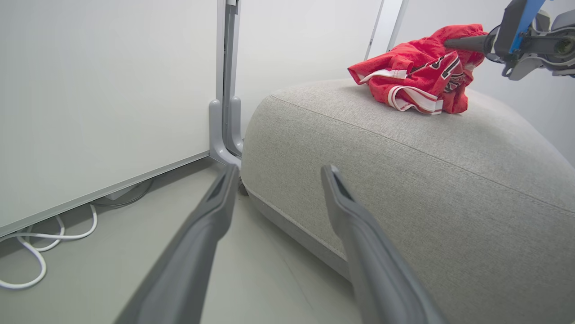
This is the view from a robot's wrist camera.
How far away does the clothing at (417, 76) sit from the point where this was shot? [millimetres] A rough figure will do. Reply in plain English.
It's about 337mm away.
Find the depth of the seat at (404, 189). [millimetres] A rough figure will do. Reply in plain English.
It's roughly 283mm from the lens.
Give me the range from the camera to point (213, 227). [millimetres] A rough figure will do. Reply in plain English.
Around 77mm.
